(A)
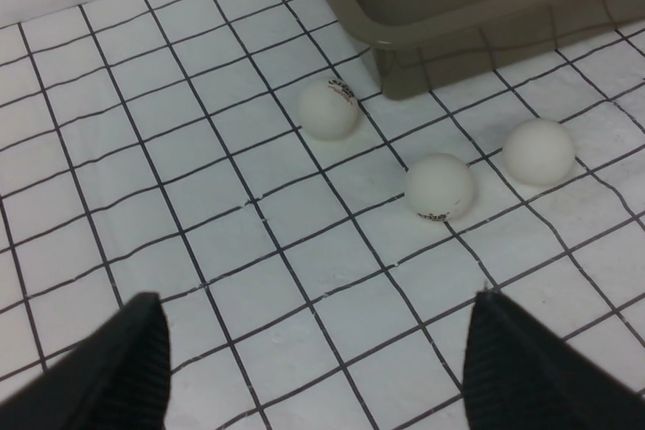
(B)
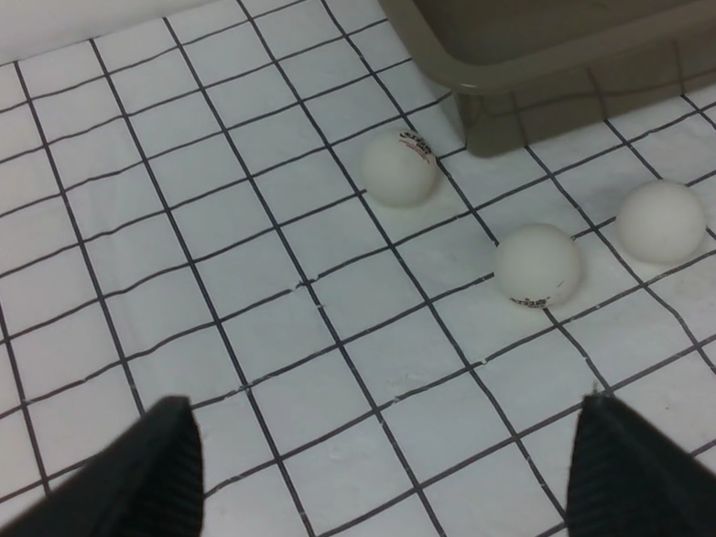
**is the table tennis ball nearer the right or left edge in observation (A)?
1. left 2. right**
2

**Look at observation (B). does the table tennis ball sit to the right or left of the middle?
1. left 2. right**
2

